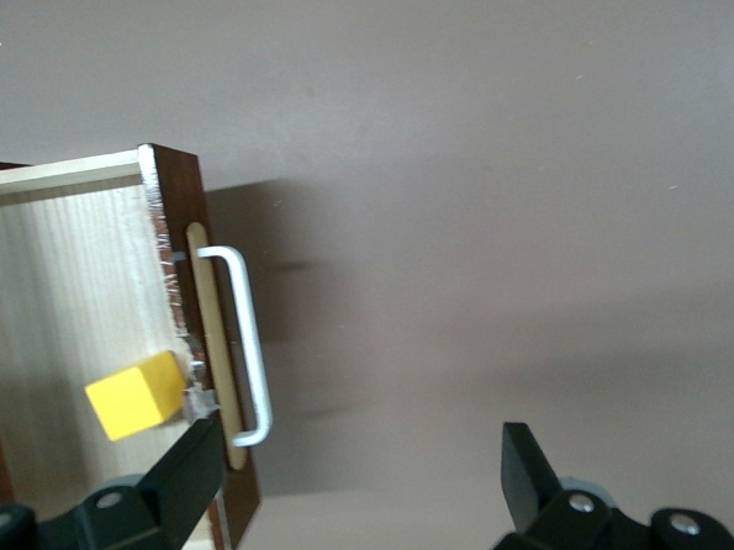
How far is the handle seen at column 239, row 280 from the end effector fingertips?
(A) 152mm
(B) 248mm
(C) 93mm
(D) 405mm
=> (B)
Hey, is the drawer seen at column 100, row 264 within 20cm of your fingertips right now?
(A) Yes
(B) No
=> (B)
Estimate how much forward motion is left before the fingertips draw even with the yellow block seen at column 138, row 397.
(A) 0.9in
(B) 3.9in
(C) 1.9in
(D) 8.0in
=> (D)
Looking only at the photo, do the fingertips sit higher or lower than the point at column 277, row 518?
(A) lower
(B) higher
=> (B)
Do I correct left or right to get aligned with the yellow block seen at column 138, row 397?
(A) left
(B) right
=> (A)
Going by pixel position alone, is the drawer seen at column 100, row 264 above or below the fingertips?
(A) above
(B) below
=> (A)
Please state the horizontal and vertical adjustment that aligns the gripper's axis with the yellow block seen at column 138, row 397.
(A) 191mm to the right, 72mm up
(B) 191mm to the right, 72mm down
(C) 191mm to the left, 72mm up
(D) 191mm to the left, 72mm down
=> (D)
